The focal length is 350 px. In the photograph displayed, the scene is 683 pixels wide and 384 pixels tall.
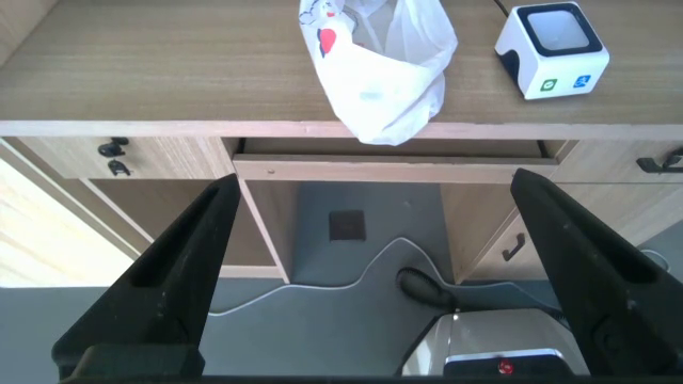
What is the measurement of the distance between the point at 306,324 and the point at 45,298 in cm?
78.4

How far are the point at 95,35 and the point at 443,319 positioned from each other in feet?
2.818

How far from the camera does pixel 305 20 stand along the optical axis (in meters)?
0.383

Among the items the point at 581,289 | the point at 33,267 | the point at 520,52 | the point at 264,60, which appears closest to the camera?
the point at 581,289

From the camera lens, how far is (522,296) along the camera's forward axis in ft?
3.353

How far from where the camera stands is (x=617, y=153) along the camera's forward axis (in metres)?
0.505

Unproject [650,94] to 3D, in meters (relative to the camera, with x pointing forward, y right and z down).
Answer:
(0.464, 0.416, -0.141)

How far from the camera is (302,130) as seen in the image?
45.0 cm

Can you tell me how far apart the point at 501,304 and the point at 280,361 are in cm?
64.1

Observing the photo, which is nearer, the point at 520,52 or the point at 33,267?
the point at 520,52

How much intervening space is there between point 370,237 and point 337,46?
0.831 metres

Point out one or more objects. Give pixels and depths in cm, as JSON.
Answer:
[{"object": "bag", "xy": [380, 64], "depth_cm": 34.3}]

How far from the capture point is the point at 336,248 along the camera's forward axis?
110.4cm

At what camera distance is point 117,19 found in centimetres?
56.8

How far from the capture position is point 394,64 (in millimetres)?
349

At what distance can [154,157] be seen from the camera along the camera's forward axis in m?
0.523

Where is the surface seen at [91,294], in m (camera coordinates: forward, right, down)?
(1.048, -0.741, 0.286)

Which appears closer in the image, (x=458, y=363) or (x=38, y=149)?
(x=38, y=149)
